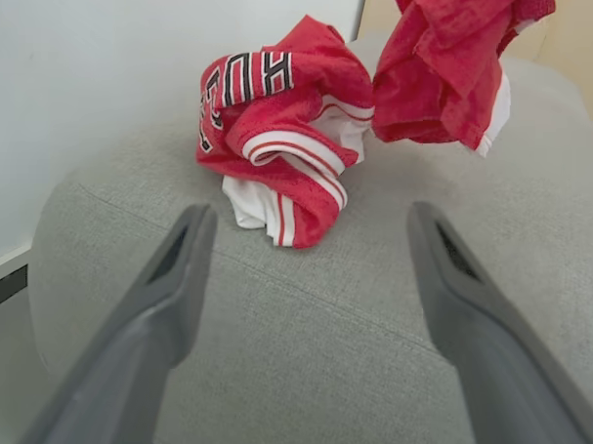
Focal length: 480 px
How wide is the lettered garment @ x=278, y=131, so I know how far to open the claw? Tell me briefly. Width-wise, the lettered garment @ x=278, y=131 comes in at 144mm.
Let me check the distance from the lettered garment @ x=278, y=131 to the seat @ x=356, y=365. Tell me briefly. The actual distance between the lettered garment @ x=278, y=131 and the seat @ x=356, y=365 is close to 178mm.
